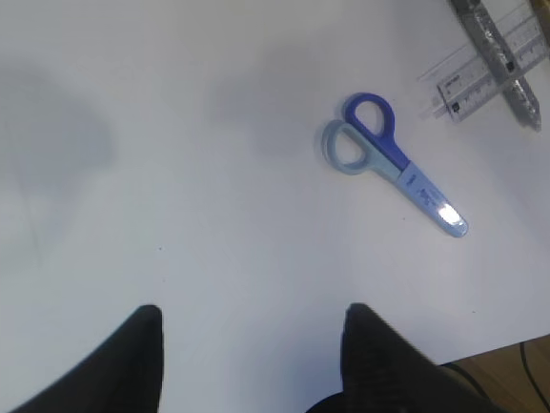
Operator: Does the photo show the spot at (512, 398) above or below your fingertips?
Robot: In the photo, the spot at (512, 398) is below the fingertips.
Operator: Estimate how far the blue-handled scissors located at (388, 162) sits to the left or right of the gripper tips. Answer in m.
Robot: Maybe 0.081 m to the right.
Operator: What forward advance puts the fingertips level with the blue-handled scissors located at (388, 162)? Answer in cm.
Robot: Something like 16.8 cm.
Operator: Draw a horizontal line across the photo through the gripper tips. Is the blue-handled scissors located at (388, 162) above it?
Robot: Yes.
